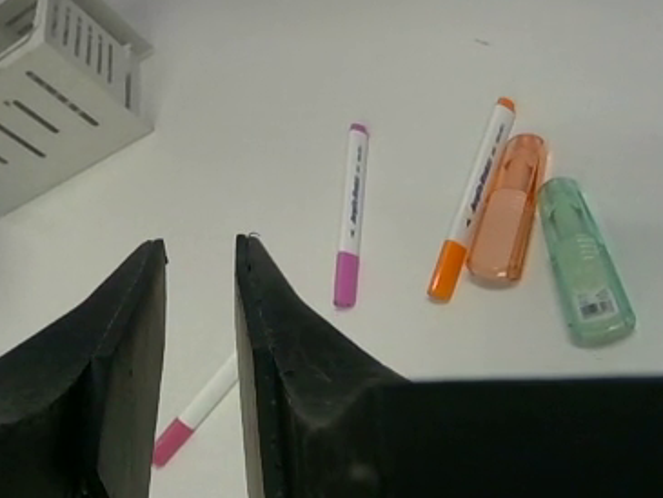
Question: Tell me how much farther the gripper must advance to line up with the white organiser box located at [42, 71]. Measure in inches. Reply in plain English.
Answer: In the pointing direction, the distance still to close between the jaws and the white organiser box located at [42, 71] is 12.8 inches.

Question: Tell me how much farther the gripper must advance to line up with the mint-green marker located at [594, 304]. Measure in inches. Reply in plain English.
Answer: In the pointing direction, the distance still to close between the jaws and the mint-green marker located at [594, 304] is 2.8 inches.

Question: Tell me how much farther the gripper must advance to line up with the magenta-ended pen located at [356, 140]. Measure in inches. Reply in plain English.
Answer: In the pointing direction, the distance still to close between the jaws and the magenta-ended pen located at [356, 140] is 8.8 inches.

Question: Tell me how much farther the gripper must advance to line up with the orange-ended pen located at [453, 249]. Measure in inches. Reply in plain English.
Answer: In the pointing direction, the distance still to close between the jaws and the orange-ended pen located at [453, 249] is 4.8 inches.

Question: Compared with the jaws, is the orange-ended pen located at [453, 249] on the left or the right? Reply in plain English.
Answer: Compared with the jaws, the orange-ended pen located at [453, 249] is off to the right.

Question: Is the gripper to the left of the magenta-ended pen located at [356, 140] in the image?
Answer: Yes.

